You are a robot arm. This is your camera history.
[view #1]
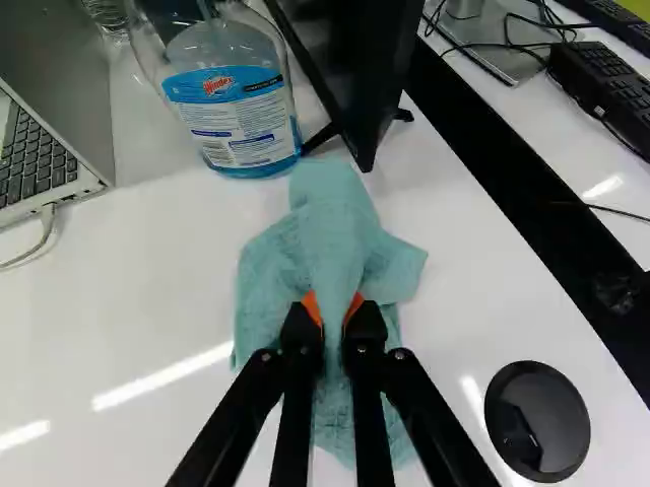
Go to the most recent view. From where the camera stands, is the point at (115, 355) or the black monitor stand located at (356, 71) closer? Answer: The black monitor stand located at (356, 71)
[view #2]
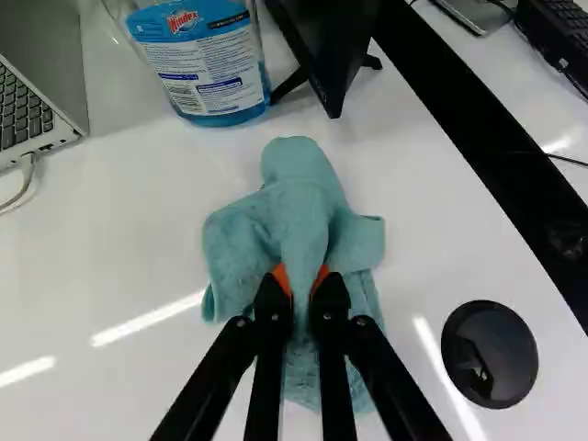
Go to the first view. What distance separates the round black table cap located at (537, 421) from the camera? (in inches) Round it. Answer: 8 inches
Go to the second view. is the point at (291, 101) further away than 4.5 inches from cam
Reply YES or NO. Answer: YES
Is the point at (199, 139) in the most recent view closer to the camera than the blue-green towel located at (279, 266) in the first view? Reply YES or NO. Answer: NO
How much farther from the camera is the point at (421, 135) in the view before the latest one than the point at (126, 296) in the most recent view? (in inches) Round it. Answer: 4 inches
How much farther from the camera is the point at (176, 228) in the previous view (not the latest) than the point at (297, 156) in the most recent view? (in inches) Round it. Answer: 3 inches
